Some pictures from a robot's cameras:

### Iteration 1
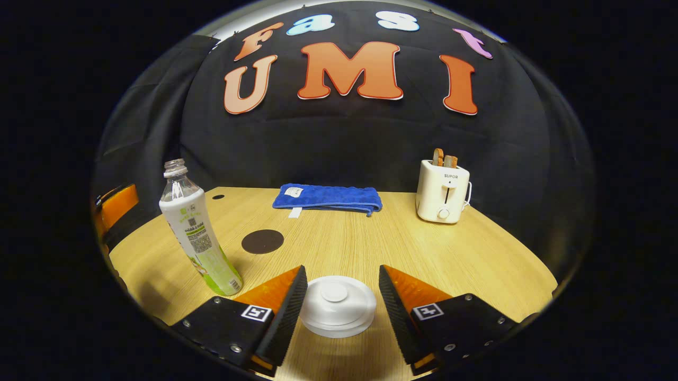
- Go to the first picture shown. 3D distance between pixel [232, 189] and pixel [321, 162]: 482 millimeters.

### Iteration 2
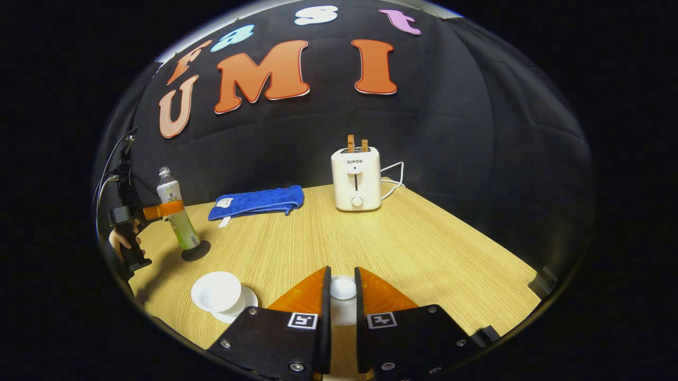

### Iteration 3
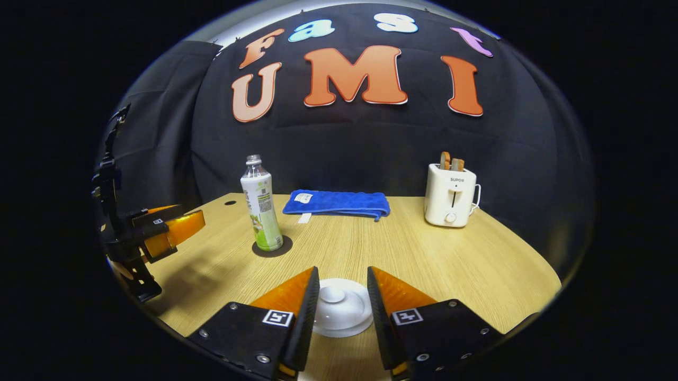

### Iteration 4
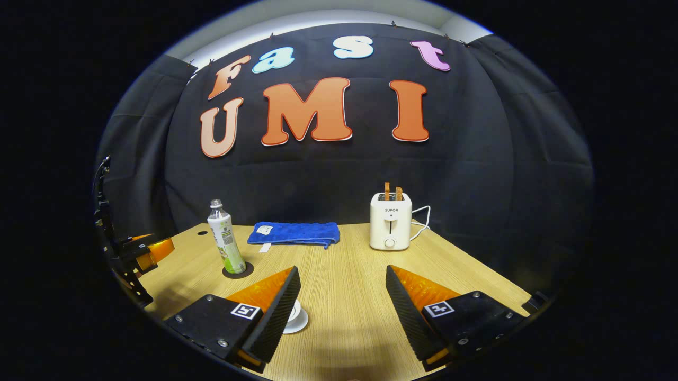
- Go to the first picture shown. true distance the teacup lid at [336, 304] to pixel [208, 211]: 603 millimeters.
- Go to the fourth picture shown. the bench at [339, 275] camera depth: 379 millimeters.
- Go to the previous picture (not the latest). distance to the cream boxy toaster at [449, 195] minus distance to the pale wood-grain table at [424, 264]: 106 millimeters.
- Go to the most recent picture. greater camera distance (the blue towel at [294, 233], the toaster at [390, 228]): The blue towel.
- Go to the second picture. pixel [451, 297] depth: 149 millimeters.
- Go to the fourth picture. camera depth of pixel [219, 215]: 323 millimeters.
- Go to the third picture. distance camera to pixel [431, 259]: 285 millimeters.
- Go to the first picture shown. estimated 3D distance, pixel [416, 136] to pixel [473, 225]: 412 millimeters.
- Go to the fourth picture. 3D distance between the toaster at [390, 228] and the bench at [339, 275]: 210 millimeters.
